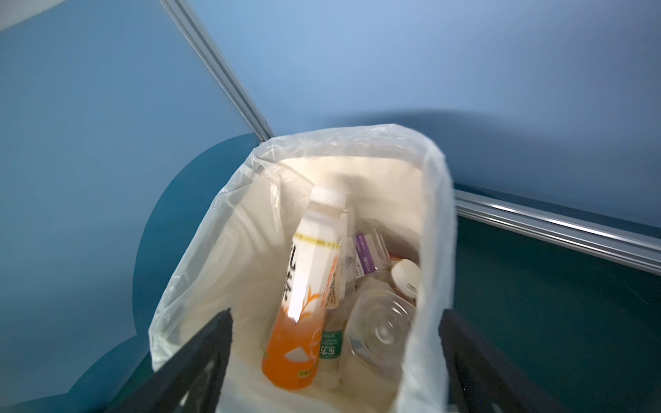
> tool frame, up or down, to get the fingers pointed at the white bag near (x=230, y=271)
down
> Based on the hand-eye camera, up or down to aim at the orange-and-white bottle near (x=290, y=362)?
down
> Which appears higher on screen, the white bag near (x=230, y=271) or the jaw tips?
the white bag near (x=230, y=271)
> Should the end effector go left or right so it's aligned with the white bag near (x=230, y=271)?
left
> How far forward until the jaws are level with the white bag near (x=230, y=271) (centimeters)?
15 centimeters
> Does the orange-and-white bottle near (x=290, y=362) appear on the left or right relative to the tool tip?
left
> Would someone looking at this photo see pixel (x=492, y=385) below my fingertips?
yes
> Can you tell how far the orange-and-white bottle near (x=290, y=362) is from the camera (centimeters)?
24 centimeters
